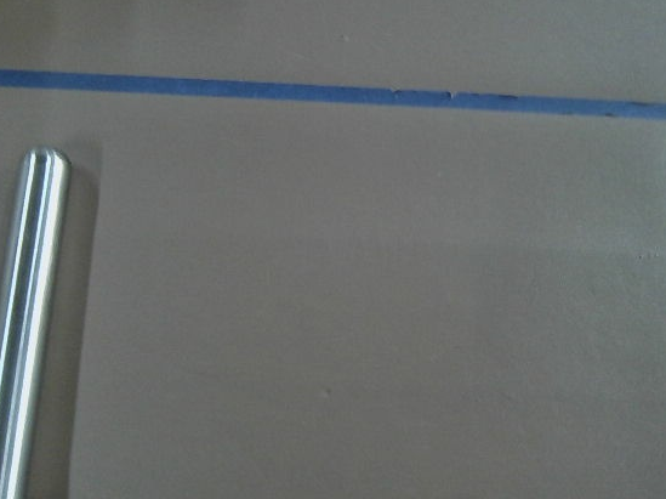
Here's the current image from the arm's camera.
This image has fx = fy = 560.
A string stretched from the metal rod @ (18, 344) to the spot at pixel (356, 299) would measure 16 cm.
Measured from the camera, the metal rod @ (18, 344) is 27 cm away.
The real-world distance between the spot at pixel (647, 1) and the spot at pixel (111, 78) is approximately 30 cm.
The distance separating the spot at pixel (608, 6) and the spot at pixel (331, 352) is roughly 25 cm.
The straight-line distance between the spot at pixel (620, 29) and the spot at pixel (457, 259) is 16 cm.
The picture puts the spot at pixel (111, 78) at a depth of 30 cm.
